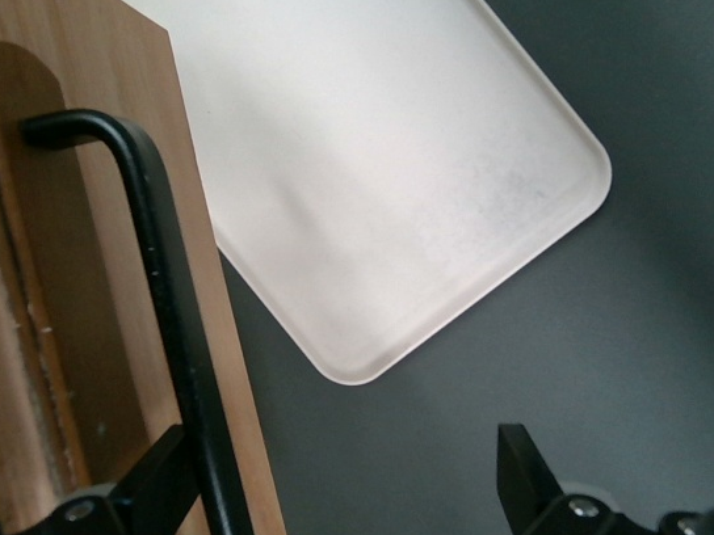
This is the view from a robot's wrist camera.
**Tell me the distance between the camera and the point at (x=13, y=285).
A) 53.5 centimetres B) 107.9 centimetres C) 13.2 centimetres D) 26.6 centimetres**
C

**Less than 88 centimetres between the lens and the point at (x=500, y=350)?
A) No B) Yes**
B

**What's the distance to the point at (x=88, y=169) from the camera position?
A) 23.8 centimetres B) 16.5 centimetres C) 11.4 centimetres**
B

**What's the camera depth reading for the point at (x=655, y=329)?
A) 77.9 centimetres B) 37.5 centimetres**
B

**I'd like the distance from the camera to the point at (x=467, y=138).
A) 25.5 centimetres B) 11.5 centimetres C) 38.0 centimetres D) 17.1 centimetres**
C

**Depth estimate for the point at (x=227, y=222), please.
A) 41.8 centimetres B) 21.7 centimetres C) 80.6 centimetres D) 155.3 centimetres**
A

